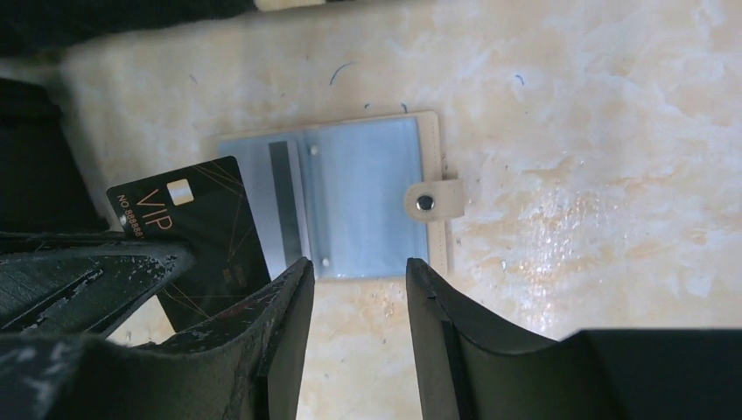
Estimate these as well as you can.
Teleop check — nudging the hand 0.048 m forward, would it still be short of the holder at 371,187? Reply YES or NO. YES
Advance the TCP 0.015 m along its approach direction: would it remain short of the black card at 197,231? Reply YES or NO. YES
Relative to the hand, does the black card at 197,231 fall on the left or right? Left
Which direction and how far sideways to align the fingertips with the holder at 371,187? Right by 0.004 m
